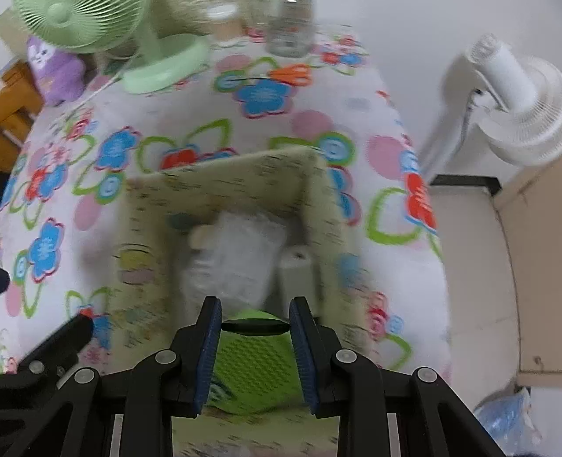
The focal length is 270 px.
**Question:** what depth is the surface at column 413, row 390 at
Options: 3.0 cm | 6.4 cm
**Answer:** 6.4 cm

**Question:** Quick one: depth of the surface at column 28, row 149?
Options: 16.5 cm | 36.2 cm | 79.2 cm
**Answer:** 36.2 cm

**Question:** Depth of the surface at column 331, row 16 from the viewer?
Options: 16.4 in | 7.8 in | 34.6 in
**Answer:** 16.4 in

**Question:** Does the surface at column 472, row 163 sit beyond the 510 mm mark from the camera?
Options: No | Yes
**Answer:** Yes

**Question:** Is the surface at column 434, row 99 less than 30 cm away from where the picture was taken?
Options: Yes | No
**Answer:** No

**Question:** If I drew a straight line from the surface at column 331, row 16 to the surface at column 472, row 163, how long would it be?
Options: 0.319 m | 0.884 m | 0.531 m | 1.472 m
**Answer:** 0.884 m

